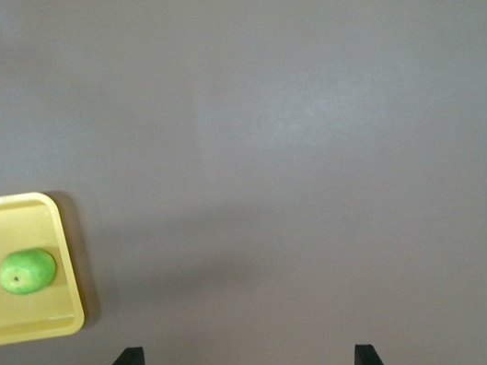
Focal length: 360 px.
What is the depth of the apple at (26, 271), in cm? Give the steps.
True span: about 7.2 cm
Endpoints: (22, 251), (31, 292)
Apparent span = sqrt((31 - 22)^2 + (292 - 251)^2) = 42 px
Distance = focal length * true span / apparent span = 360 * 7.2 / 42 = 61.7 cm
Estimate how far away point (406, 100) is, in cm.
62.6
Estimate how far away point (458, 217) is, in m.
0.669
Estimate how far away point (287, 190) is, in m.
0.648
